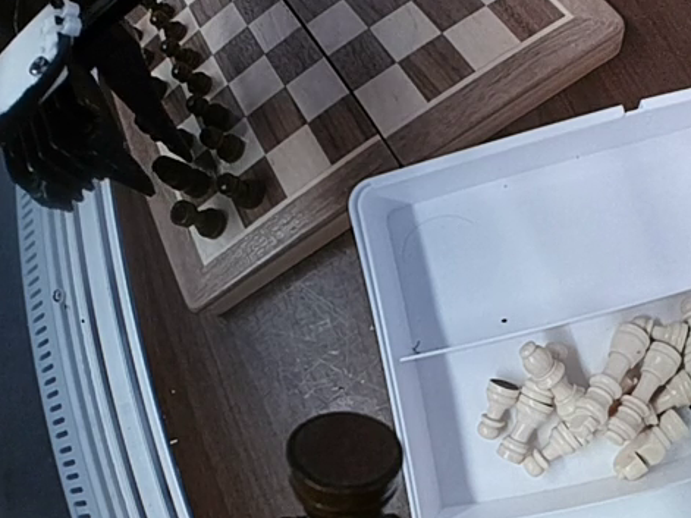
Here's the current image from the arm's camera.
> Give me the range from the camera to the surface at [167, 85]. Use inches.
approximately 12.2 inches
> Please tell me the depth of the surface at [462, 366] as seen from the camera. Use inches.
approximately 9.2 inches
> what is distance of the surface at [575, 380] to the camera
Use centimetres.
approximately 21.2 centimetres
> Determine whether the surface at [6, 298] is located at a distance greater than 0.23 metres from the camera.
yep
